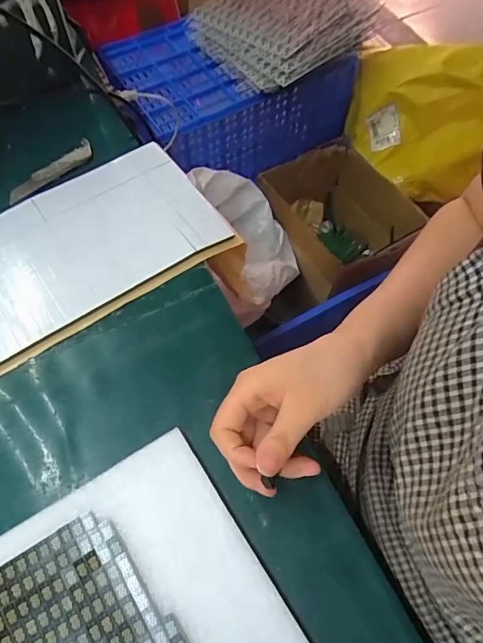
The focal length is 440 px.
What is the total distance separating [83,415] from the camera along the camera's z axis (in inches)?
13.35

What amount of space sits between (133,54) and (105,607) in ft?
3.76

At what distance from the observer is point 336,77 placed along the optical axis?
1140mm

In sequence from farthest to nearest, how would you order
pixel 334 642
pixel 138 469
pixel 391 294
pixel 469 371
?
pixel 391 294 > pixel 138 469 > pixel 334 642 > pixel 469 371

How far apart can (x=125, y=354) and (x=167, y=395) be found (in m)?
0.05

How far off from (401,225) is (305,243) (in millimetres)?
230

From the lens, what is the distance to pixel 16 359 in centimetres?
36.0

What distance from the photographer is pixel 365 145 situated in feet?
4.02

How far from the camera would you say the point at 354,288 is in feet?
3.15

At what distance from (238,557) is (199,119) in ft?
3.10

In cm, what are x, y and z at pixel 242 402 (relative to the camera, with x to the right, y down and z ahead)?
(0.0, 5.3, 28.3)

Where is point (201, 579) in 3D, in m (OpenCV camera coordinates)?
(-0.026, 0.167, 0.269)

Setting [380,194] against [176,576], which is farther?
[380,194]

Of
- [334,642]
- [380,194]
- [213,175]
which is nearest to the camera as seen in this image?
[334,642]

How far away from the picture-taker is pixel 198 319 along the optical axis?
37.9cm

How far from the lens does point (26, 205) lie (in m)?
0.44

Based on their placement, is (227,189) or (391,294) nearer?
(391,294)

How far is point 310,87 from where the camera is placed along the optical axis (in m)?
1.11

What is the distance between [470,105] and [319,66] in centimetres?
36.0

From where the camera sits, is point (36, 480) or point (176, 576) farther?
point (36, 480)

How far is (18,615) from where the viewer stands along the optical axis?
0.26 metres

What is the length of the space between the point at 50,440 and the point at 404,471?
0.25 metres

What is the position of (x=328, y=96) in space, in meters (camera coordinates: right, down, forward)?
(0.209, -0.547, 1.169)
